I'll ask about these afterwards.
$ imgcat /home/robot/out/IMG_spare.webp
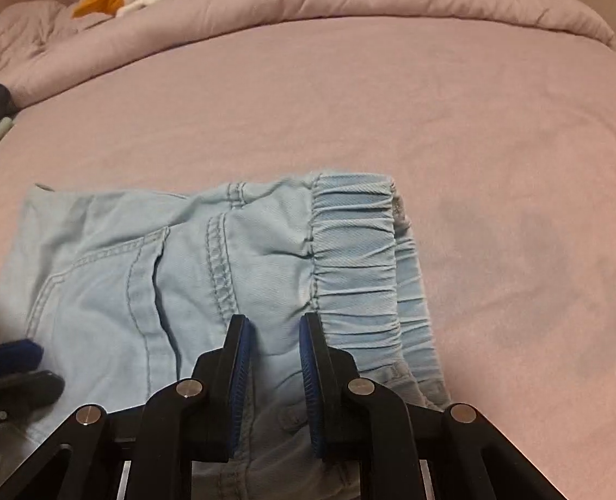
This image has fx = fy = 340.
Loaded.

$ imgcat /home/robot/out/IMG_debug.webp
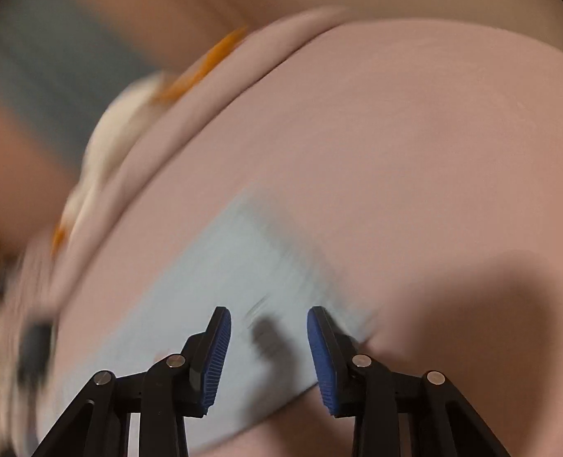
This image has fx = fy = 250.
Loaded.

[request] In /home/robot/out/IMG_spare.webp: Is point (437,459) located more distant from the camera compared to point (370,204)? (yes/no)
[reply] No.
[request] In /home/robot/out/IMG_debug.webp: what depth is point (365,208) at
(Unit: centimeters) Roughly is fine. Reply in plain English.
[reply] In camera coordinates, point (365,208) has a depth of 13cm.
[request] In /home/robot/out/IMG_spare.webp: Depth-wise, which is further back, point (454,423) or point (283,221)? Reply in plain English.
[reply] Of point (454,423) and point (283,221), the one with the larger depth is point (283,221).
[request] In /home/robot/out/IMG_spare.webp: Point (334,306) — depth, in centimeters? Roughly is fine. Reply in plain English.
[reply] Relative to the camera, point (334,306) sits at a depth of 12cm.
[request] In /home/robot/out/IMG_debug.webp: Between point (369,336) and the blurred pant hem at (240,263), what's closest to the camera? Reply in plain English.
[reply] Point (369,336) and the blurred pant hem at (240,263) differ in depth, and the closer of them is point (369,336).
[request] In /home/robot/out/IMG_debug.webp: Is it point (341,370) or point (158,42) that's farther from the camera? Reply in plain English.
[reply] Of point (341,370) and point (158,42), the one sitting further away is point (158,42).
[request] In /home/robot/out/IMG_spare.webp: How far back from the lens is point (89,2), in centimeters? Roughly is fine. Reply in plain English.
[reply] The scene depth at point (89,2) is 43cm.
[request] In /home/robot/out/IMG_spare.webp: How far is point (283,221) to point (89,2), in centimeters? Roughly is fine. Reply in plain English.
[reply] The straight-line distance between point (283,221) and point (89,2) is 71cm.
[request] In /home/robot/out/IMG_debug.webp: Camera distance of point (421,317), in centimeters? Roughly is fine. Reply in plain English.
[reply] Point (421,317) sits 9cm from the camera.
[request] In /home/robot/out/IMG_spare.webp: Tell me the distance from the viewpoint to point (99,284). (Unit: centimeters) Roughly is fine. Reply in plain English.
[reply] The distance between the lens and point (99,284) is 13cm.
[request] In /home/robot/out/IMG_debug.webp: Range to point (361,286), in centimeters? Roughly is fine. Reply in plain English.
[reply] From where the picture was taken, point (361,286) is about 11cm away.
